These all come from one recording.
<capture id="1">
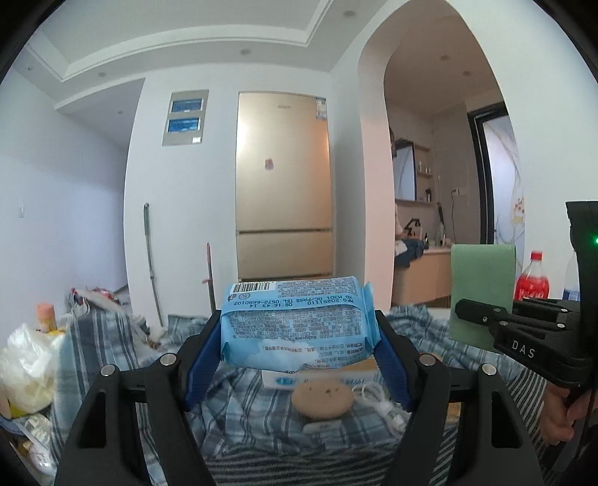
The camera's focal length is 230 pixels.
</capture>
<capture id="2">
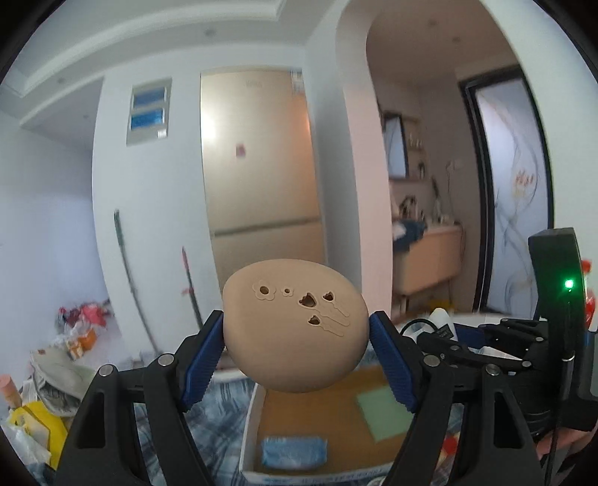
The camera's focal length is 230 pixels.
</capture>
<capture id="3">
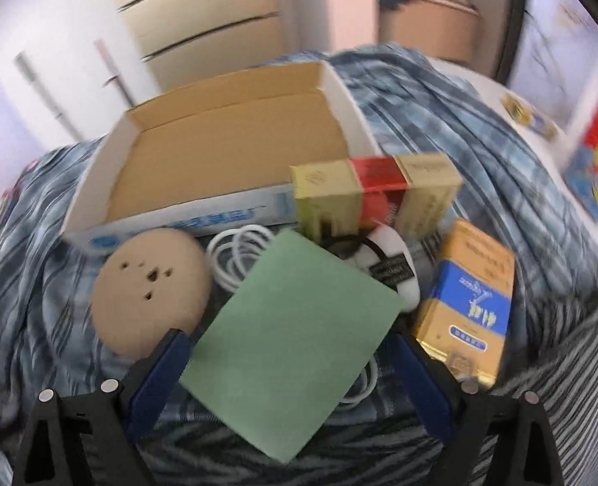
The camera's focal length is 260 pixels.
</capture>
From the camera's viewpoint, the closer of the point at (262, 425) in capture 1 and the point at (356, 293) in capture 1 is the point at (356, 293) in capture 1.
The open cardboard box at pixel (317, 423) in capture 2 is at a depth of 0.27 m.
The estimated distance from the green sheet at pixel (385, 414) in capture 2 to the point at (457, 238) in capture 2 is 1.72 m.
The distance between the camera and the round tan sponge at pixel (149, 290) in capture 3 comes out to 0.12 m.
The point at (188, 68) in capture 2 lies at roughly 1.14 m from the camera.
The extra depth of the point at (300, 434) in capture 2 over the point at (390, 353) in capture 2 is 0.16 m.
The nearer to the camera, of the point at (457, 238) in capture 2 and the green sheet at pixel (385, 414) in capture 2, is the green sheet at pixel (385, 414) in capture 2.
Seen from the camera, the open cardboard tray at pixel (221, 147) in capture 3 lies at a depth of 0.22 m.
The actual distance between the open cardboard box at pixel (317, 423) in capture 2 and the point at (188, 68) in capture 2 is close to 2.02 m.
